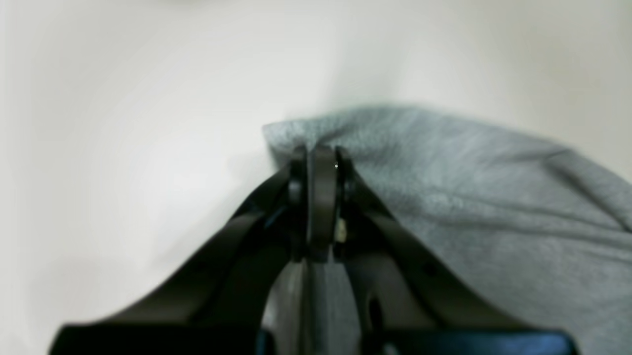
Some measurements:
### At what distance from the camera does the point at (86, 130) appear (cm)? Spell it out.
eighteen centimetres

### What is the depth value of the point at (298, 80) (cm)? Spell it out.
twenty-three centimetres

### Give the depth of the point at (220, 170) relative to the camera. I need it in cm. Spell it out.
twenty centimetres

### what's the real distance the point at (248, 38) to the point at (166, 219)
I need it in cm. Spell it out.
sixteen centimetres

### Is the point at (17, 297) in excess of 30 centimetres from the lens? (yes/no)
no

